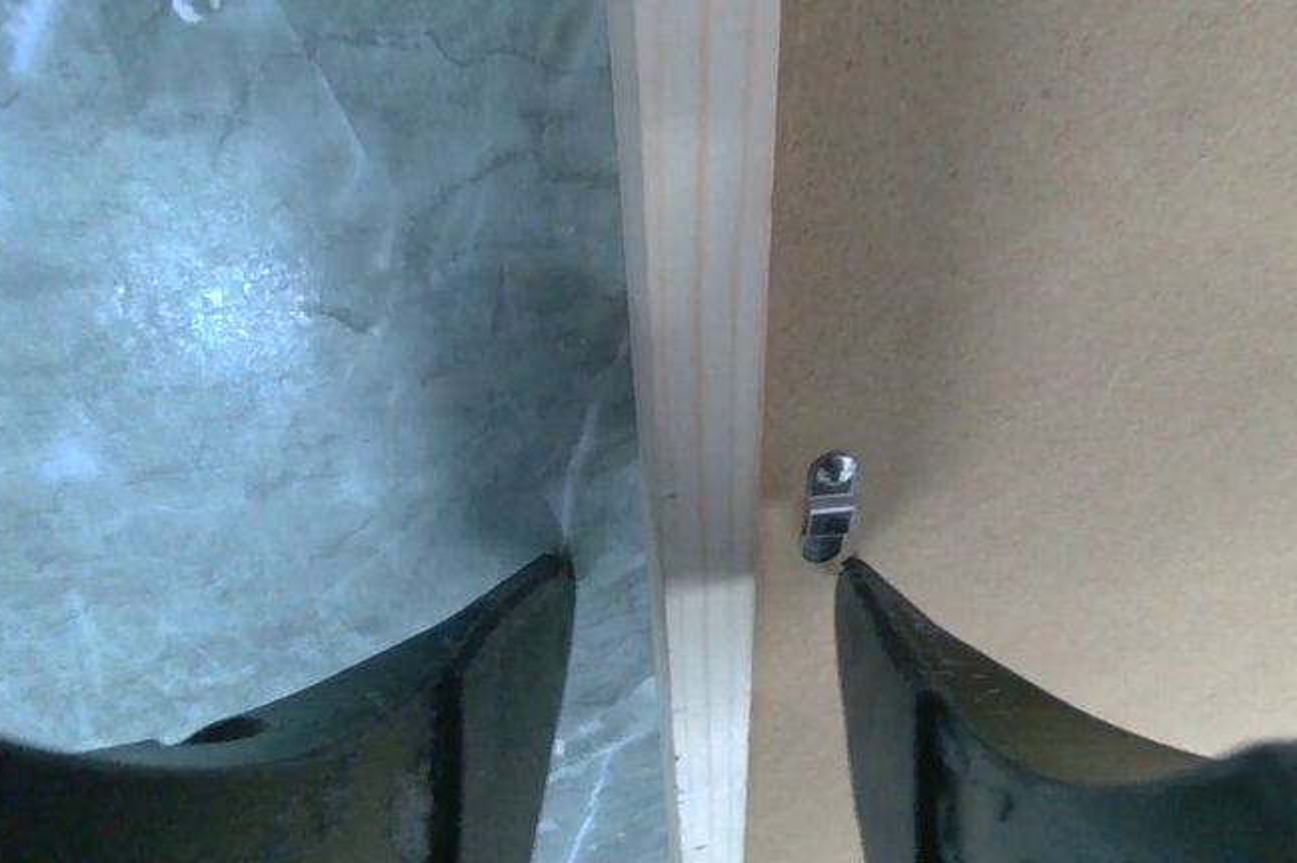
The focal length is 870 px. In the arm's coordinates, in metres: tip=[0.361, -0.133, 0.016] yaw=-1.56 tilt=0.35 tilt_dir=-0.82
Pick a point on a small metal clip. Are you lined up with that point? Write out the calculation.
Small metal clip: at (828, 518)
Spot straight below the gripper: (699, 569)
Error right in the picture ≈ 0.021 m
Error up in the picture ≈ 0.010 m
Picture right, in the arm's axes = (cos(yaw), sin(yaw)) = (cos(-1.56), sin(-1.56)) = (0.011, -1.000)
Picture up, in the arm's axes = (-sin(yaw), cos(yaw)) = (1.000, 0.011)
Move = error right * picture right + error up * picture up = 0.021 * (0.011, -1.000) + 0.010 * (1.000, 0.011) = (0.010, -0.021) m
New position = tip + move = (0.361, -0.133) + (0.010, -0.021) = (0.371, -0.154) m
Length of the move = sqrt(0.010^2 + (-0.021)^2) = 0.023 m
Lined up (within 0.02 m)? 0.023 >= 0.02, so no
